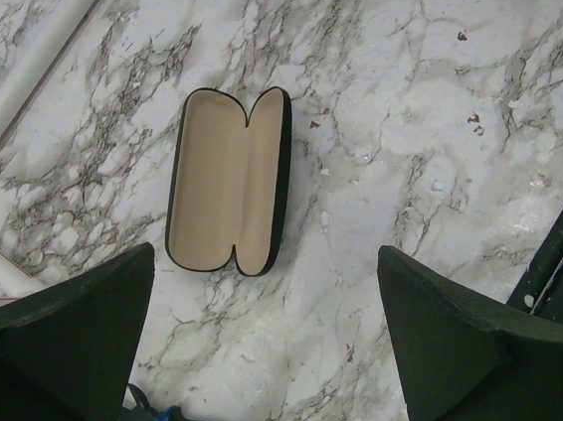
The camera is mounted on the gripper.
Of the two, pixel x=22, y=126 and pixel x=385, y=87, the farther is pixel x=22, y=126.
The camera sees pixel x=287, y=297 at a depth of 0.331 m.
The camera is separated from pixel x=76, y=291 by 0.097 m.
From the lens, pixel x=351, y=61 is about 0.361 m away.
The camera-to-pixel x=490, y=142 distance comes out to 0.321 m.
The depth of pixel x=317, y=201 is 0.342 m.
